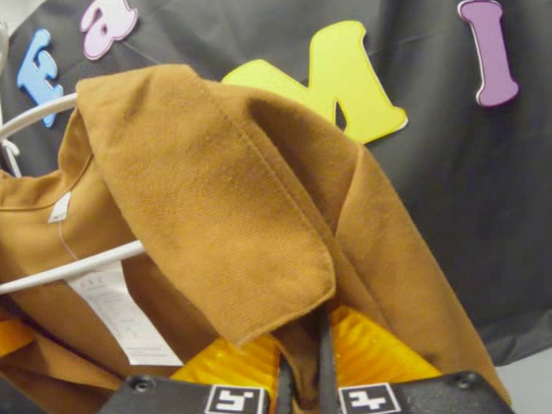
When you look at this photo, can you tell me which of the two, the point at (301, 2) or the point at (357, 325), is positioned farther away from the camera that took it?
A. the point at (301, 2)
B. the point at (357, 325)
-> A
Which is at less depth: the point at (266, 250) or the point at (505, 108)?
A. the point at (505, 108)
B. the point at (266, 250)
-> B
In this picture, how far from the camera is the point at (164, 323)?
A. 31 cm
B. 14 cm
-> B
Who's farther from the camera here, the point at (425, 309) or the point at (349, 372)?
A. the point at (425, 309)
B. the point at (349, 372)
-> A
